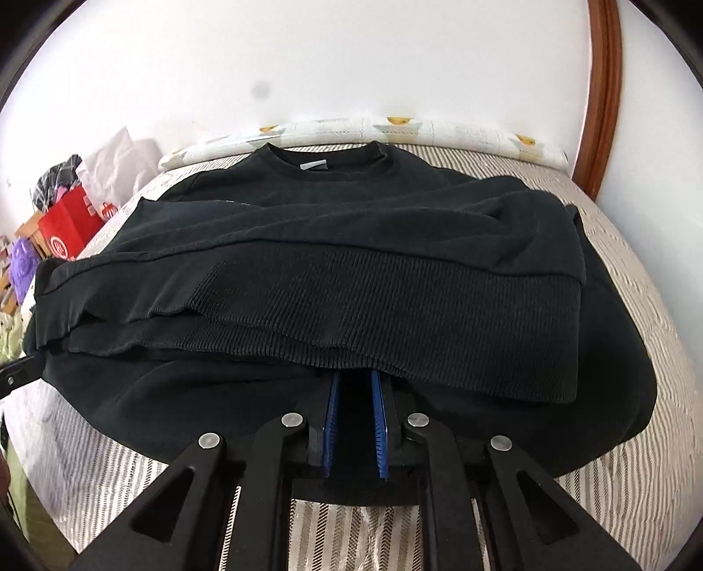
For this image, is the camera closer to the surface at 540,441 or not, when compared with the surface at 248,122? Return a boolean.
true

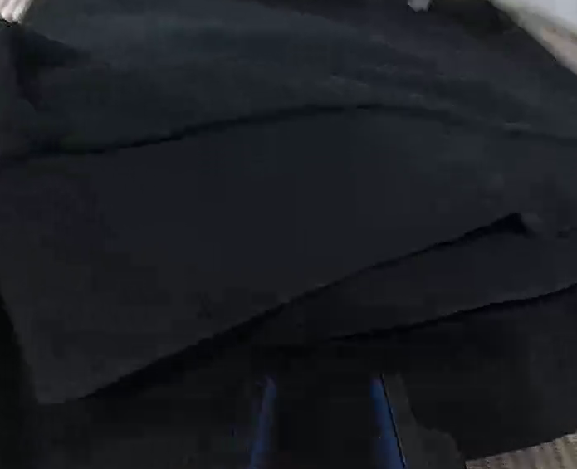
For this image, is the camera closer to the surface at 17,386 or not, when compared with the surface at 501,467? Return a boolean.
true

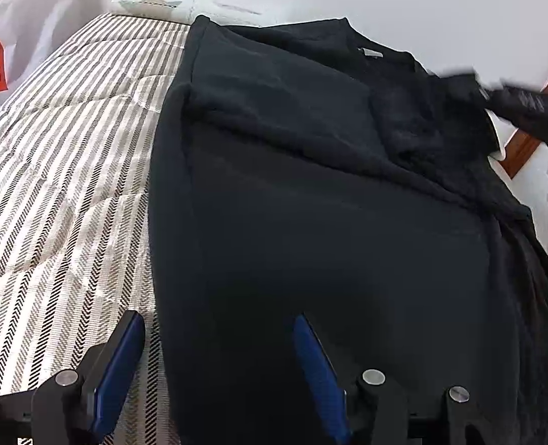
For this image, is the camera closer to the surface at 381,63 or not, when compared with the surface at 48,305? Return a boolean.
false

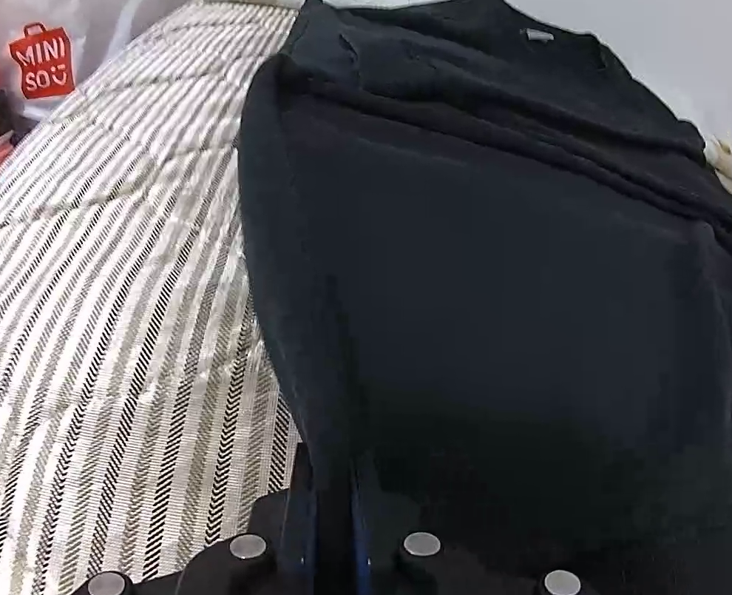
For this image, is the camera closer to the surface at 561,177 or not, when compared with the surface at 628,361? Return a boolean.
false

